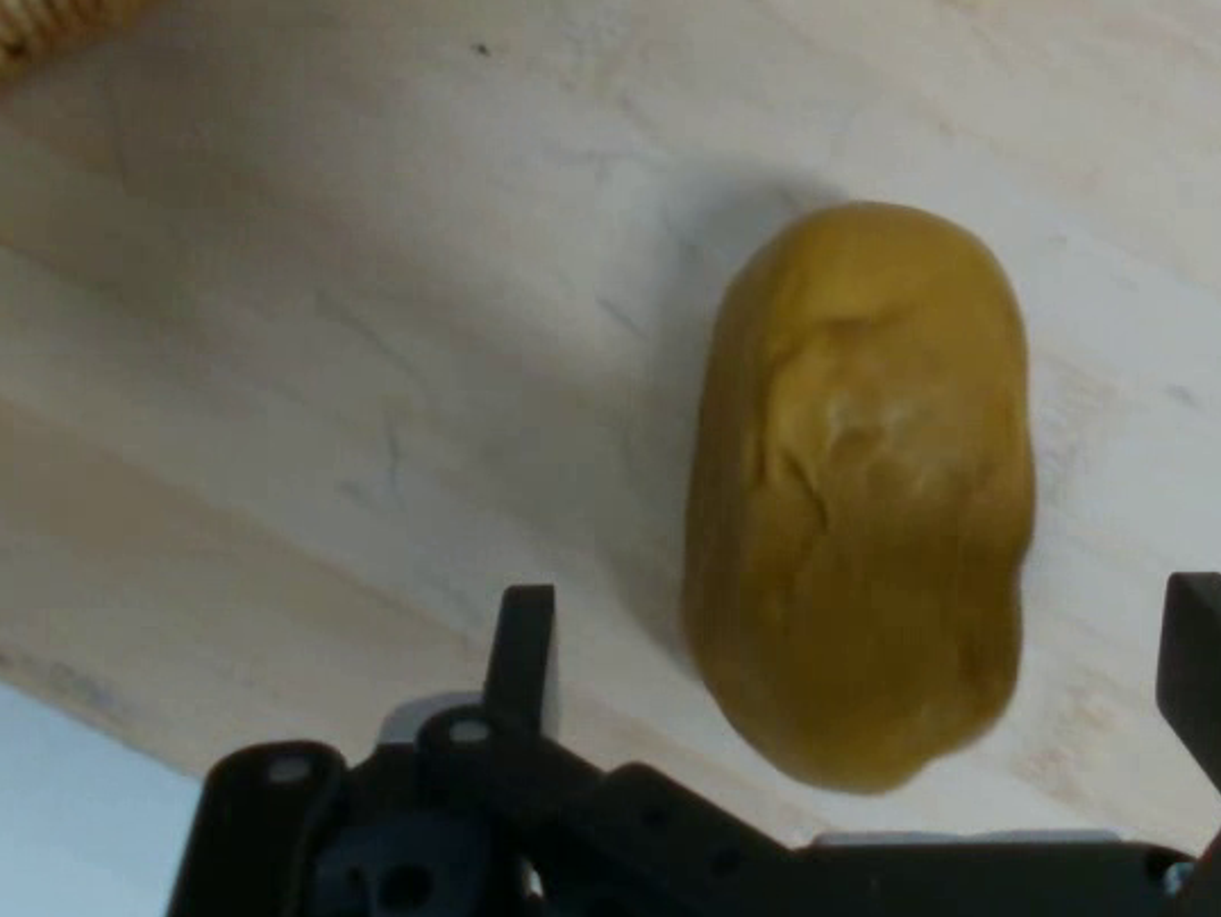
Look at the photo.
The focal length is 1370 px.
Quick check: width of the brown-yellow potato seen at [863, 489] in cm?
5.6 cm
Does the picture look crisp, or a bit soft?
A bit soft
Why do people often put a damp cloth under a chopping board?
It keeps the board from sliding around while they cut.
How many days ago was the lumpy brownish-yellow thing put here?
Can't tell from the photo
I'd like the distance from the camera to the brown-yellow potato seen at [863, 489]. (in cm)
20.2 cm
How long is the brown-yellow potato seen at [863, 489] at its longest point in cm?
9.0 cm
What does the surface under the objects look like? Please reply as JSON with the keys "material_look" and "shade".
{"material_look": "wood grain", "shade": "pale"}
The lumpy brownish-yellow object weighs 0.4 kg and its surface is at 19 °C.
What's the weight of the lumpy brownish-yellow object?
0.4 kg
